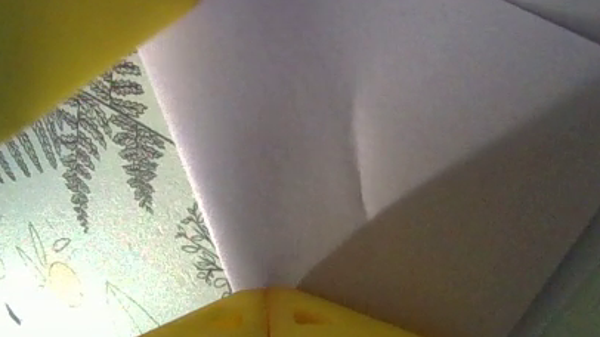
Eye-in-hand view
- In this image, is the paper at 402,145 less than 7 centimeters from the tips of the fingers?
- yes
